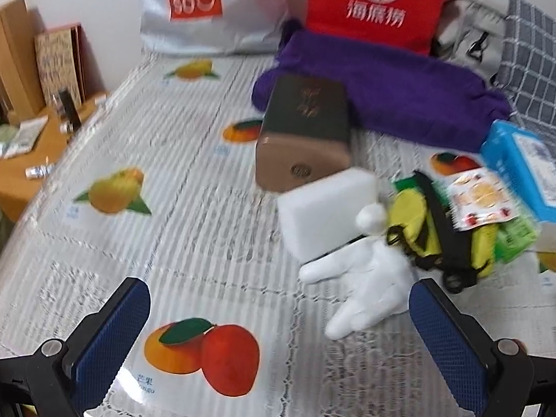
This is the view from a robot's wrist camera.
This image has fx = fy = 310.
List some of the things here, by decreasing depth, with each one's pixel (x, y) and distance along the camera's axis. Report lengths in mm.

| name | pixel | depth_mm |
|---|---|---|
| purple cloth | [412, 96] | 427 |
| brown box | [304, 138] | 253 |
| small snack packet | [478, 197] | 240 |
| green plastic packet | [514, 236] | 233 |
| white foam block | [316, 218] | 227 |
| white glove | [379, 278] | 218 |

